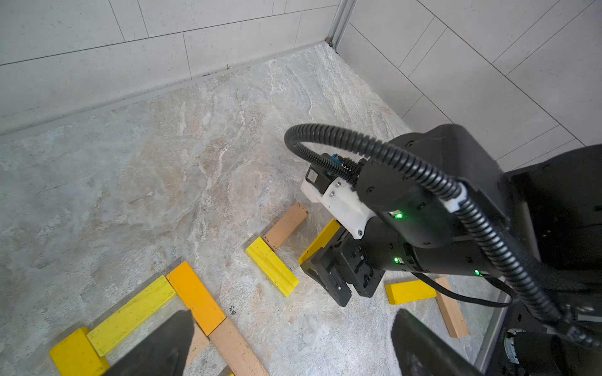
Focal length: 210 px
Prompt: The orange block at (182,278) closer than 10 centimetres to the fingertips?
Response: no

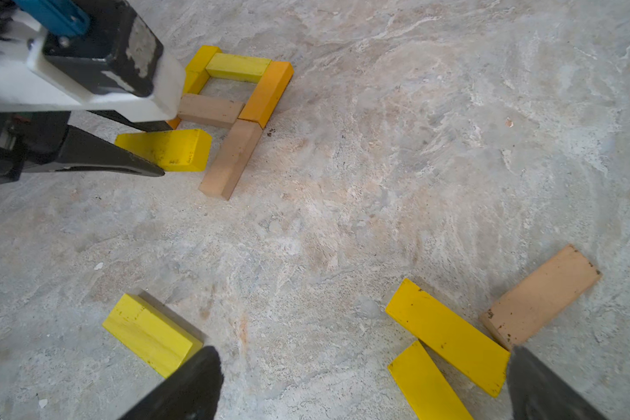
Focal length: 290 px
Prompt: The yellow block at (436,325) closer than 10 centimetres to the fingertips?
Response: no

